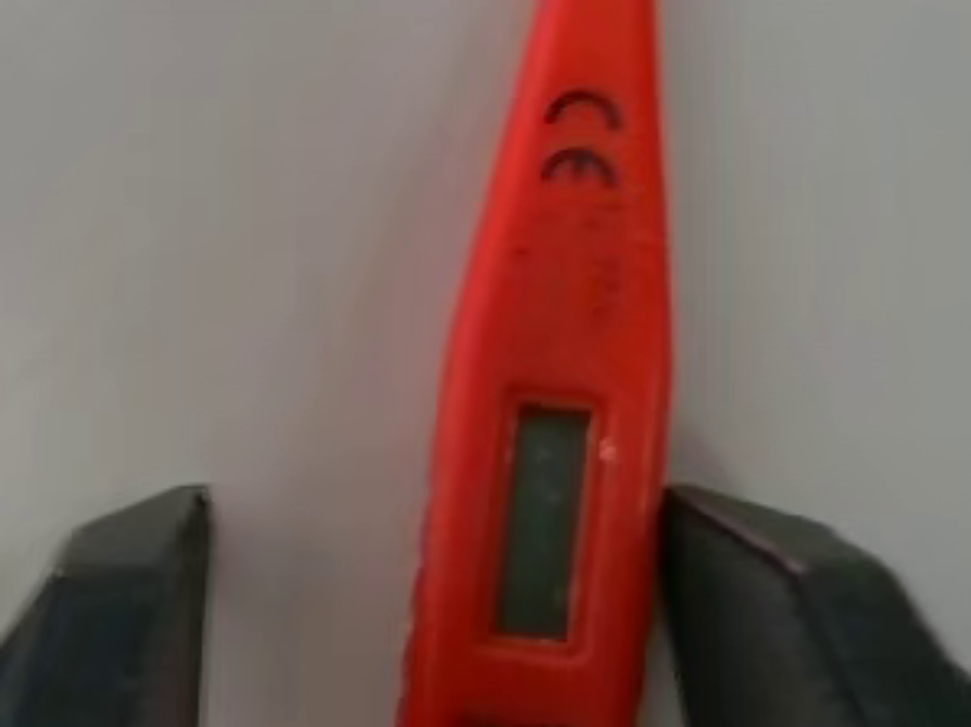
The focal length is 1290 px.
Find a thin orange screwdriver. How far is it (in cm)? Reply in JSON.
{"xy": [545, 500], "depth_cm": 9.0}
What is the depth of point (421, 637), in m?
0.091
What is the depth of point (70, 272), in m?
0.103
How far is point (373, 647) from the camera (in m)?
0.100
